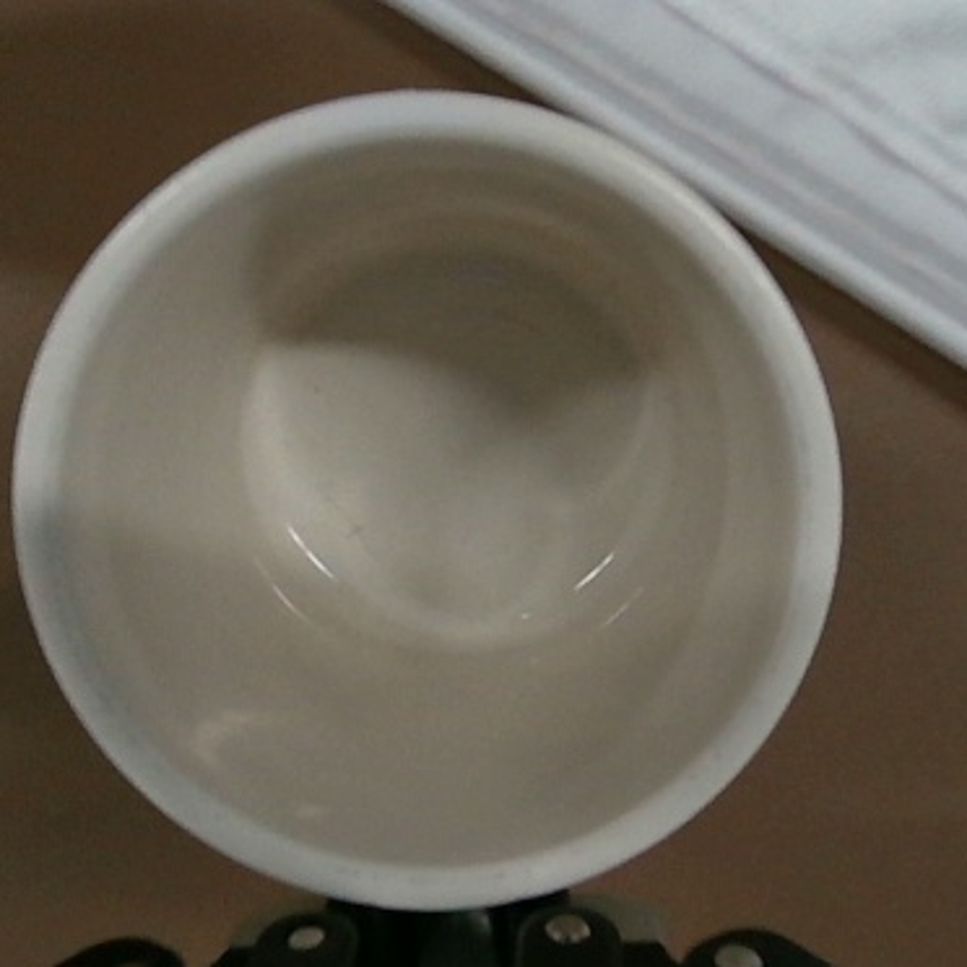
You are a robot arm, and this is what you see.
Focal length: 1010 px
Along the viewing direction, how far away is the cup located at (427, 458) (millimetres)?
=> The distance between the lens and the cup located at (427, 458) is 188 mm.
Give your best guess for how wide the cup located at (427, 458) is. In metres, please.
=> The cup located at (427, 458) is approximately 0.097 m in width.
